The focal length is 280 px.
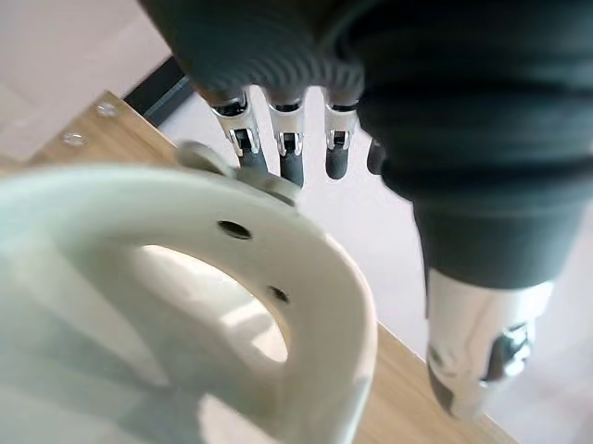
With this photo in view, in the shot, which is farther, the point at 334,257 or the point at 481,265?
the point at 334,257

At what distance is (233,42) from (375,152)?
3.36 inches

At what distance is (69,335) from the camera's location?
8.8 cm

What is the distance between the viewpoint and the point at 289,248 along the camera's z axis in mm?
96

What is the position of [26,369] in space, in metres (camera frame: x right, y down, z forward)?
(-0.077, 0.039, 0.077)

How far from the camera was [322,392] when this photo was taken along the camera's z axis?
10.5cm

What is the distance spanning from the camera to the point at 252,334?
0.13 meters

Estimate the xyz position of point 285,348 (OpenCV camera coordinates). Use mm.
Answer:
(-9, 54, 129)

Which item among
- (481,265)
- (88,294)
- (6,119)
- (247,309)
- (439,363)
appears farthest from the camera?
(6,119)

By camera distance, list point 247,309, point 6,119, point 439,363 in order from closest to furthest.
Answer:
point 439,363, point 247,309, point 6,119

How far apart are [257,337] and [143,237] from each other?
0.07 meters

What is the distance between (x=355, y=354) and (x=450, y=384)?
0.098 feet

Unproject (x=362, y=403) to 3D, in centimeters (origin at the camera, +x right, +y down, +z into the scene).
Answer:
(2.2, 6.5, 10.5)

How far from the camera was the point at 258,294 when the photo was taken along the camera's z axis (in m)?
0.13

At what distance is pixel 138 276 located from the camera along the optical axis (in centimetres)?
11.6

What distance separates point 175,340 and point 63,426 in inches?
1.54

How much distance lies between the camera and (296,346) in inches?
4.71

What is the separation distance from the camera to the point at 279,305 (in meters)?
0.12

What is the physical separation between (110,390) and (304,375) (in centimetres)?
6.6

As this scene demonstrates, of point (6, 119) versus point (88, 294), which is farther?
point (6, 119)

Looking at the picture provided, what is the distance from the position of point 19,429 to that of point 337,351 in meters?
0.09

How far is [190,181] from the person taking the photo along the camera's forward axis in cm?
7.9

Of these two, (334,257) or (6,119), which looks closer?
(334,257)
